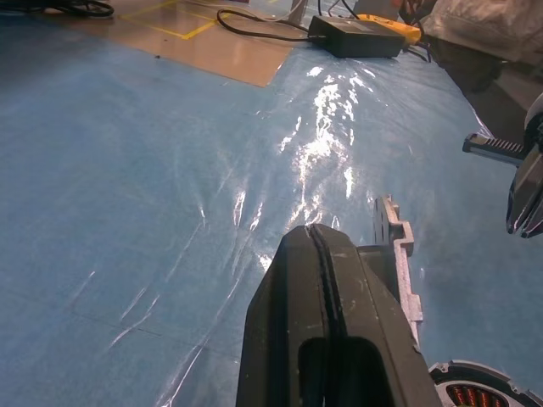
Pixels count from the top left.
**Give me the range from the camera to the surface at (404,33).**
0.777 metres

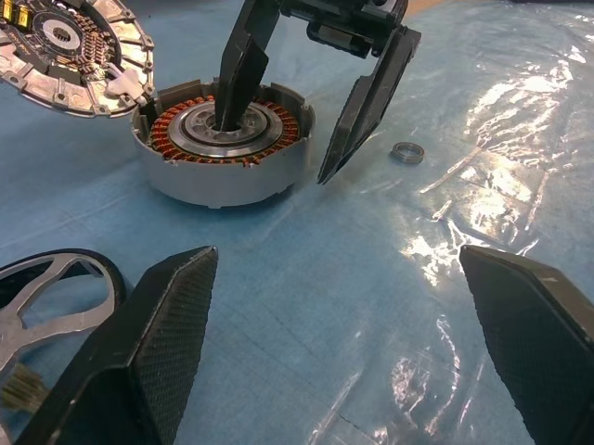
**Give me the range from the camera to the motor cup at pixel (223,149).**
0.178 metres

